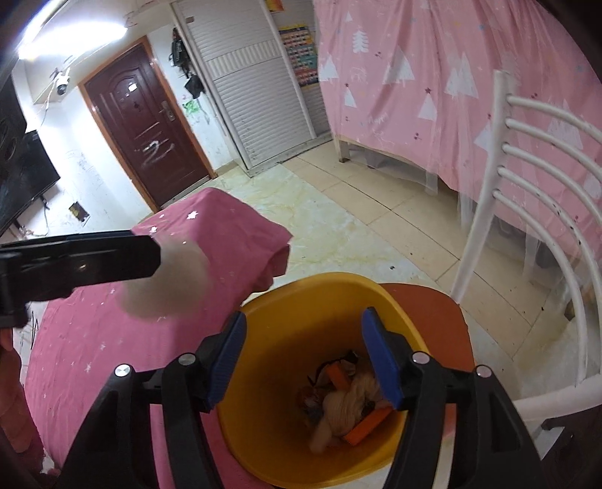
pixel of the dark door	column 143, row 124
